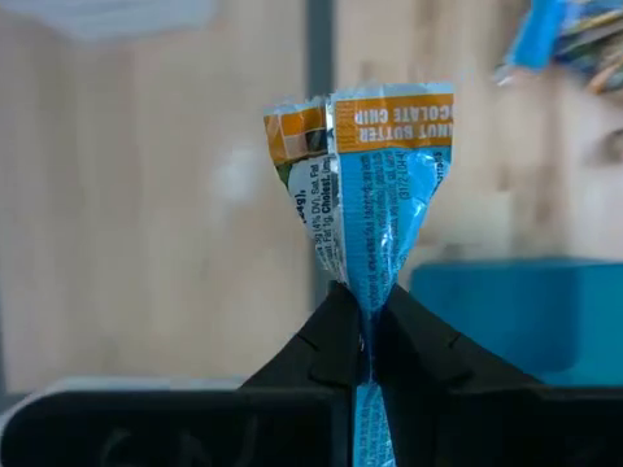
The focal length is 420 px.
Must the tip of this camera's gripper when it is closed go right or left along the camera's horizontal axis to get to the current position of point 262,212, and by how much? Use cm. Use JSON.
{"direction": "left", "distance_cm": 5.5}

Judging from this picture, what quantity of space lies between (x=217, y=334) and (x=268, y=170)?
0.15 metres

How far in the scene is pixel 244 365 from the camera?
37.2 cm

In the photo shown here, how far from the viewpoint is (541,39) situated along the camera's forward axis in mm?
326

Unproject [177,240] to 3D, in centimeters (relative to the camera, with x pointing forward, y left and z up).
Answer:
(35.1, 10.9, -0.6)

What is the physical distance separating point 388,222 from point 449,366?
3.5 cm

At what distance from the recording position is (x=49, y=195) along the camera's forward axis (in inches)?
13.20

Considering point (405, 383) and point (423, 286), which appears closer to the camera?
point (405, 383)

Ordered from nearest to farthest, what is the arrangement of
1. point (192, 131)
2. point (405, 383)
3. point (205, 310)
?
point (405, 383) → point (192, 131) → point (205, 310)

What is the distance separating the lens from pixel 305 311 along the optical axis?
362mm

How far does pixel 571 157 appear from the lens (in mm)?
368

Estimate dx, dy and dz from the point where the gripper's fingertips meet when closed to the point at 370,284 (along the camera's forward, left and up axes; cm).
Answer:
(-1.8, 0.3, 0.7)

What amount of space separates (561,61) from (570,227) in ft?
0.48

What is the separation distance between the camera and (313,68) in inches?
13.34

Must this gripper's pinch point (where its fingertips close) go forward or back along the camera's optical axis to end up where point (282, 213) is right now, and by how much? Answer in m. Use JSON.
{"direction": "forward", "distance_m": 0.242}

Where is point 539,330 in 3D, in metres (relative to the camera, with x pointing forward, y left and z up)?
(0.373, -0.208, -0.088)

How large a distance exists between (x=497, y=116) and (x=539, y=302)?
17.1 cm

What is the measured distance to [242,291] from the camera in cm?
35.9

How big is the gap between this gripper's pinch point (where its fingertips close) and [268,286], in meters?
0.26

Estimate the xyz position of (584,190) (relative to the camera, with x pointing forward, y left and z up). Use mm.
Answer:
(374, -252, 40)

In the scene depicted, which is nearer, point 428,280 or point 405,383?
point 405,383

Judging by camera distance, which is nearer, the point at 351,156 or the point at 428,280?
the point at 351,156

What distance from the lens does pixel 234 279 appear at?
35.8 centimetres

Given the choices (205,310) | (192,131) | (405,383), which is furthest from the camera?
(205,310)

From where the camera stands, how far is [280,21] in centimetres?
33.3

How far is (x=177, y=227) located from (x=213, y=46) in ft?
0.48

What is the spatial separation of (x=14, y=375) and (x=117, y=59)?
0.27 metres
